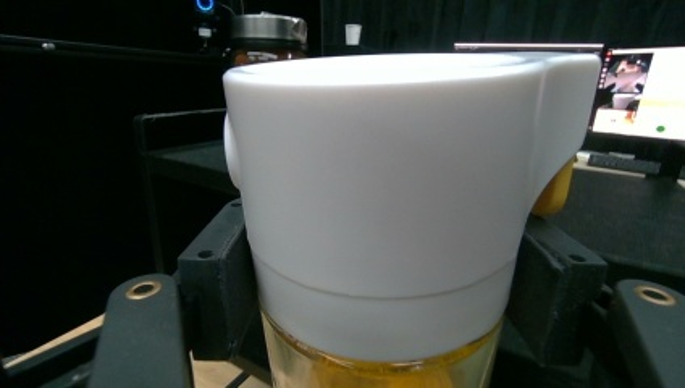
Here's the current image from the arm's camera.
1. Can you measure the cap at <388, 194> to pixel <609, 20>, in meters? Roughly is fine.
about 2.1 m
2. Compare the depth of the cap at <388, 194> and pixel <626, 78>; which is closer to the camera?
the cap at <388, 194>
3. Give me the range from the camera to pixel <634, 94>. I need it in meters. Roughly is fine.
about 1.4 m
4. Give me the depth of pixel <540, 34>. I need it in meters. Roughly is fine.
about 1.7 m
5. I want to know how far pixel <634, 94> is from pixel <540, 34>. I need it in meters. Roughly is fine.
about 0.5 m
6. Camera distance of pixel <131, 228>, in meters? Roughly is fine.
about 1.2 m
